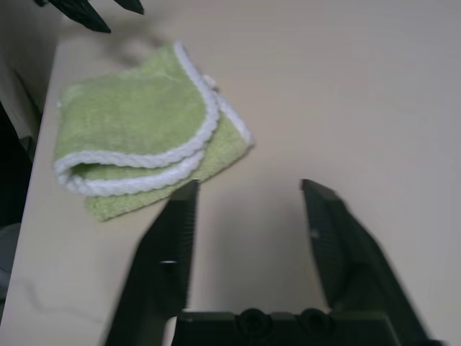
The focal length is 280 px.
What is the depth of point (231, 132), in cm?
20.9
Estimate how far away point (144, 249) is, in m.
0.081
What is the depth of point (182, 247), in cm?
8.5
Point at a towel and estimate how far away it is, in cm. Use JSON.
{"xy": [148, 129], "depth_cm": 20.4}
